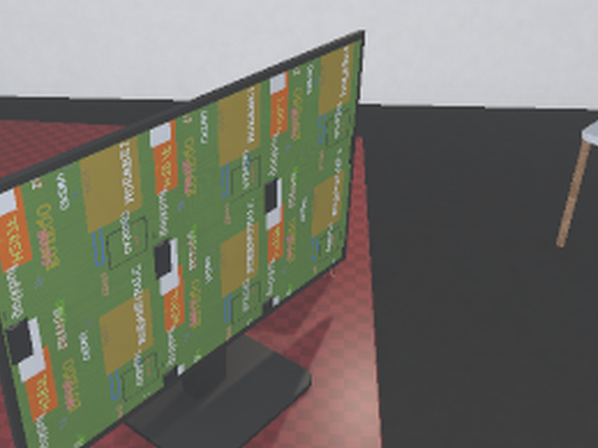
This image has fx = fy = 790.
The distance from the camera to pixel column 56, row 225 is 69 cm.
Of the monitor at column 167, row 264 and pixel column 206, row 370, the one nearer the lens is the monitor at column 167, row 264.
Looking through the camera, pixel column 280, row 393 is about 101 cm away.
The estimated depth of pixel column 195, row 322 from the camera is 91 cm.
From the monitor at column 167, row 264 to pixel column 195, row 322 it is 11 cm.
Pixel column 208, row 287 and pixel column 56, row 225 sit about 25 cm from each other.
